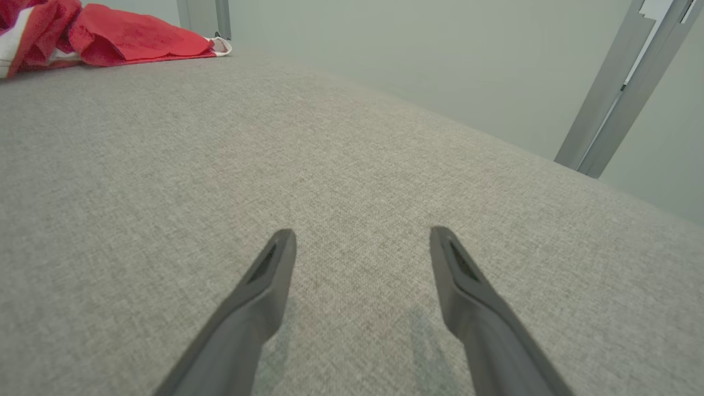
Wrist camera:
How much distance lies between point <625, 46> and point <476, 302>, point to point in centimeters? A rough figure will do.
55cm
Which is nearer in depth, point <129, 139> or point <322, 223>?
point <322, 223>
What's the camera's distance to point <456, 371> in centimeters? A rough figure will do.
10cm
